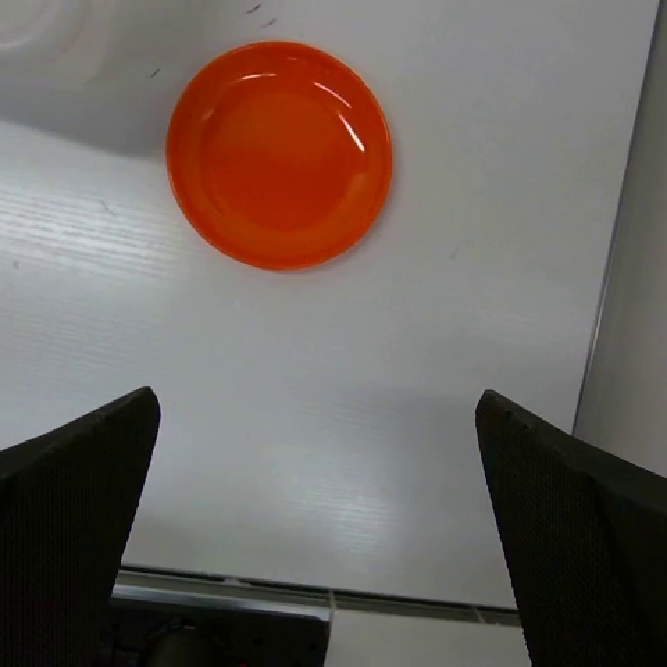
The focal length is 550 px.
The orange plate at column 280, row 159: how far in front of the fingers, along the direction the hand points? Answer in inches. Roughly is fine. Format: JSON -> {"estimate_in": 10}
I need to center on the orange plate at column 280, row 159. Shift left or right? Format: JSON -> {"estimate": "left"}
